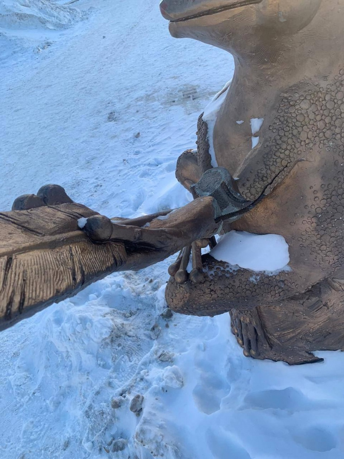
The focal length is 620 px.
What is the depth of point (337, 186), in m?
2.232
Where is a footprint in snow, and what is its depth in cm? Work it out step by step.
Pixel: (210, 391)
Opposite edges: (206, 414), (213, 367)
Size in the image = √((213 - 206)² + (414 - 367)²) = 48 px
Actual size ≈ 22.0 cm
Distance = focal length · actual size / size in the image = 620 · 22.0 / 48 = 284.2 cm
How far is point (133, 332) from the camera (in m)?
3.309
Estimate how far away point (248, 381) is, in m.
2.901
